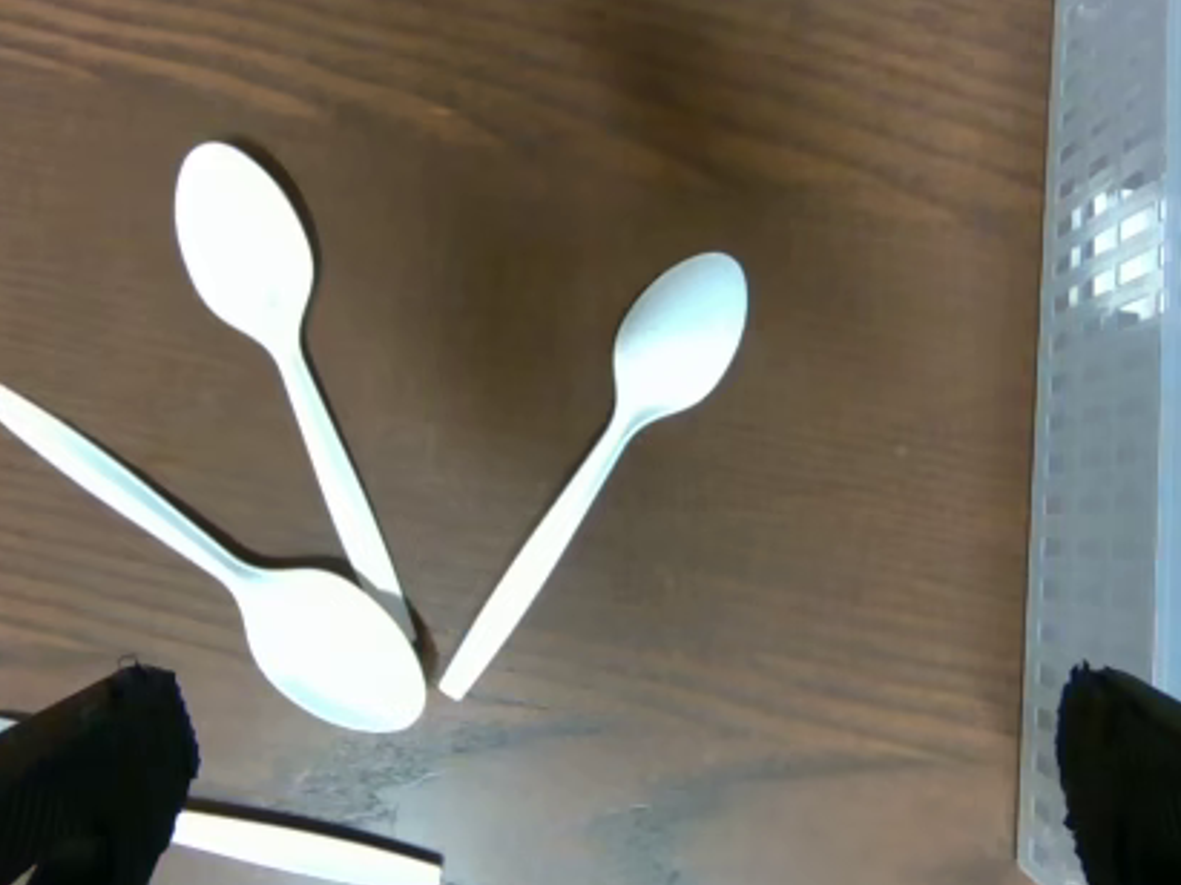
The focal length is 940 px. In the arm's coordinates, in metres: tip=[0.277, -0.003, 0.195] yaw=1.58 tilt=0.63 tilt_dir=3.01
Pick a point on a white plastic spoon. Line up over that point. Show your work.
White plastic spoon: at (685, 320)
Going straight down, the gripper lands at: (541, 603)
Gap right in the picture ~ 0.045 m
Gap up in the picture ~ 0.093 m
Picture right, in the arm's axes = (cos(yaw), sin(yaw)) = (cos(1.58), sin(1.58)) = (-0.009, 1.000)
Picture up, in the arm's axes = (-sin(yaw), cos(yaw)) = (-1.000, -0.009)
Move = gap right * picture right + gap up * picture up = 0.045 * (-0.009, 1.000) + 0.093 * (-1.000, -0.009) = (-0.093, 0.044) m
Target = tip + move = (0.277, -0.003) + (-0.093, 0.044) = (0.184, 0.041) m
Length of the move = sqrt((-0.093)**2 + 0.044**2) = 0.103 m
Lined up to begin with (within 0.02 m)? 0.103 >= 0.02, so no
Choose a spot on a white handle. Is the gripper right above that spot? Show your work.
White handle: at (521, 584)
Going straight down, the gripper lands at: (541, 603)
Gap right in the picture ~ -0.007 m
Gap up in the picture ~ 0.006 m
Picture right, in the arm's axes = (cos(yaw), sin(yaw)) = (cos(1.58), sin(1.58)) = (-0.009, 1.000)
Picture up, in the arm's axes = (-sin(yaw), cos(yaw)) = (-1.000, -0.009)
Move = gap right * picture right + gap up * picture up = -0.007 * (-0.009, 1.000) + 0.006 * (-1.000, -0.009) = (-0.006, -0.007) m
Target = tip + move = (0.277, -0.003) + (-0.006, -0.007) = (0.271, -0.010) m
Length of the move = sqrt((-0.006)**2 + (-0.007)**2) = 0.009 m
Lined up (within 0.02 m)? 0.009 < 0.02, so yes
